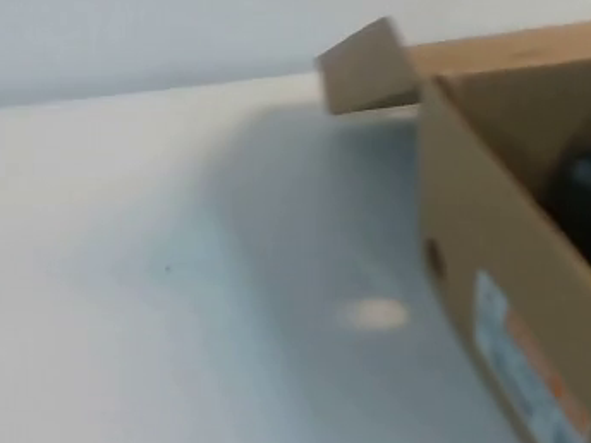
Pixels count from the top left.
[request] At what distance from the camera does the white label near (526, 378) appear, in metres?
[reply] 0.465 metres.
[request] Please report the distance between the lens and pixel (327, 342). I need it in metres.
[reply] 0.552 metres.
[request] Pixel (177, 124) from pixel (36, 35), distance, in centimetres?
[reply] 11.6 centimetres.
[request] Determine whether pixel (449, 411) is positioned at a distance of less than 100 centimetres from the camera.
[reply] Yes.
